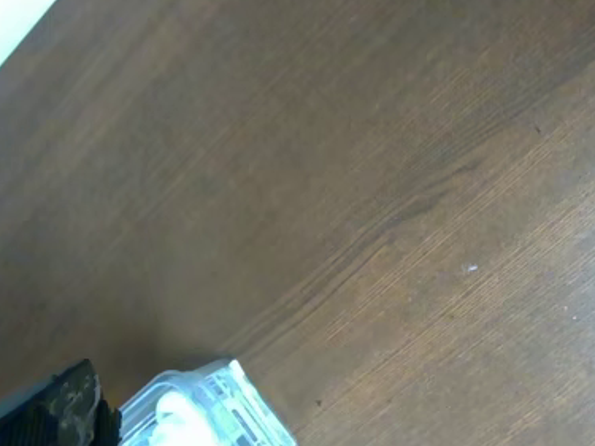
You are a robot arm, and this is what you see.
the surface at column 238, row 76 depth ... 18.9 inches.
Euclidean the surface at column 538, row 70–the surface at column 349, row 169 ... 6.9 inches.
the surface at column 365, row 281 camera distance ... 17.4 inches.
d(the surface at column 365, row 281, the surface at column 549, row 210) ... 6.4 inches.
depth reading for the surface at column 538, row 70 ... 15.5 inches.
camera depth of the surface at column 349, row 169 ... 17.6 inches.
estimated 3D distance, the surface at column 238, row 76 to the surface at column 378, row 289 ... 9.2 inches.
